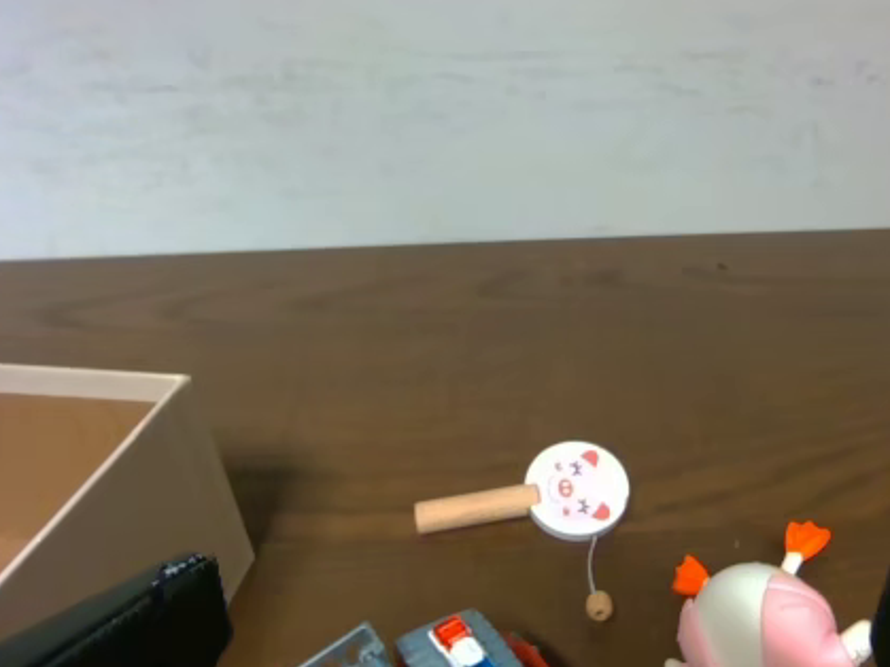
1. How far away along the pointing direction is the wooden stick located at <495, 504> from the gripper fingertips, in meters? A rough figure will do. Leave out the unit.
0.20
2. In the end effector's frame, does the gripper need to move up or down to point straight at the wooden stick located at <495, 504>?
down
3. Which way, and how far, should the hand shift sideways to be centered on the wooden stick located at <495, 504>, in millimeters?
left by 22
